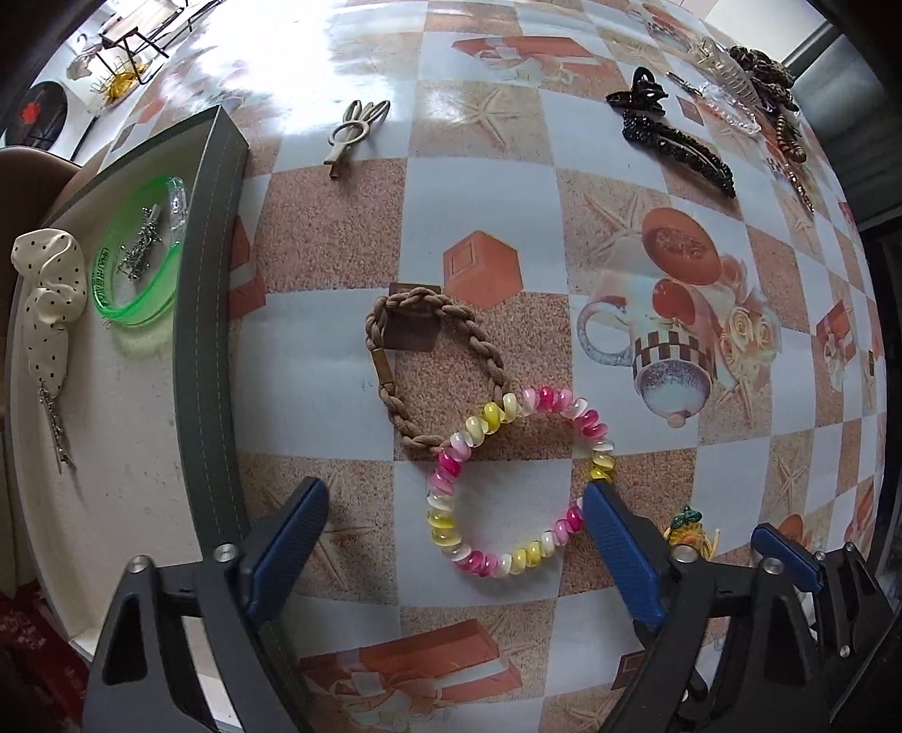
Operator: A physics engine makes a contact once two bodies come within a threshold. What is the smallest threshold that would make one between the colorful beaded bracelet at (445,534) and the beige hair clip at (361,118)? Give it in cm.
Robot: 11.6
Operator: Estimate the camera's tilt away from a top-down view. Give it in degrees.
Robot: 6
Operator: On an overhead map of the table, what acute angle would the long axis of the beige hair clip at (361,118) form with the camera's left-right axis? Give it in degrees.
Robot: 77
